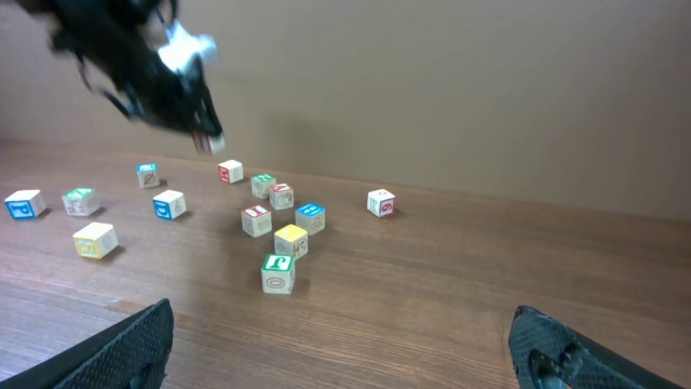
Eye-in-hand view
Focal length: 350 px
[request] Work out how far the gripper fingertips are from the red-faced cube at (380, 198). Use a full sentence.
[reply] Distance from the claw tips to the red-faced cube at (380, 198) is estimated at 42.8 centimetres.
[request] from the fingertips, is the yellow-faced cube at (292, 236) under 20 centimetres away
Yes or no?
[reply] no
[request] Would a 20 centimetres advance of the TCP along its approach vector fall short of the small wooden cube at (94, 238)? Yes or no?
[reply] yes
